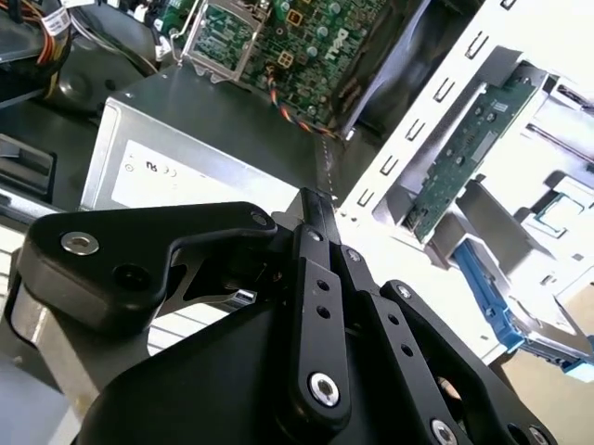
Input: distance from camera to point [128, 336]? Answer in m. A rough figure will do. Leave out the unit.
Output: 0.07
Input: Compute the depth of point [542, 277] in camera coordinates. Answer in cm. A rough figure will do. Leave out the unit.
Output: 27
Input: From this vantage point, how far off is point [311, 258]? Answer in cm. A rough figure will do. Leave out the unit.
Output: 10
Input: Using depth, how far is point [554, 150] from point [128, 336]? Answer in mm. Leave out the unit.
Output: 417
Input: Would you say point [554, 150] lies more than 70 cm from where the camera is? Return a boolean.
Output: false
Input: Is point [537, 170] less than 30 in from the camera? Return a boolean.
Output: true
